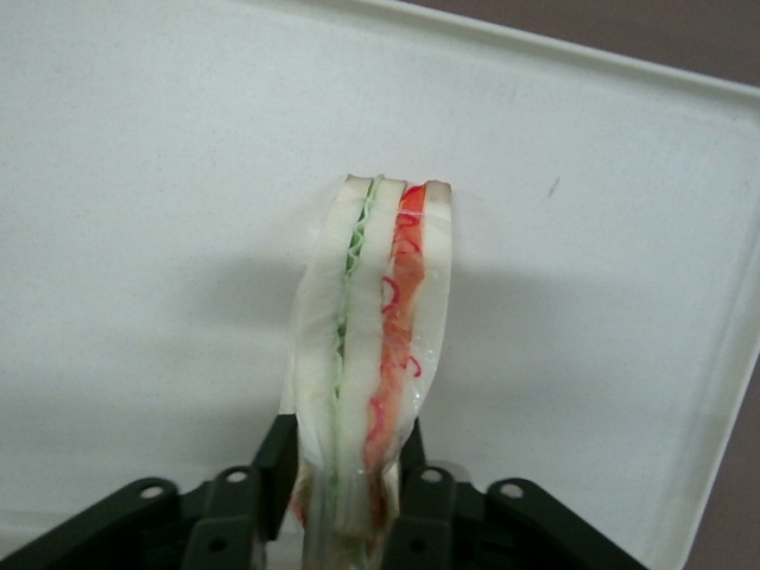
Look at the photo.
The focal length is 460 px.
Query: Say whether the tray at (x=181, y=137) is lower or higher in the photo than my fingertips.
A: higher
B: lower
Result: A
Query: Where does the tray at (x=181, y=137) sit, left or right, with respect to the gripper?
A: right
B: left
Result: B
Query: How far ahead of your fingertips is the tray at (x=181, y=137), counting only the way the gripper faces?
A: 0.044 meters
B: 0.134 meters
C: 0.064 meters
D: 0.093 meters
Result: A
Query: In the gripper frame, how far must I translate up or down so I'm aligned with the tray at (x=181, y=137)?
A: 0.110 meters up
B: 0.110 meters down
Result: A
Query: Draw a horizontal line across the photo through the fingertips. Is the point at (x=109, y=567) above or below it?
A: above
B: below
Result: B
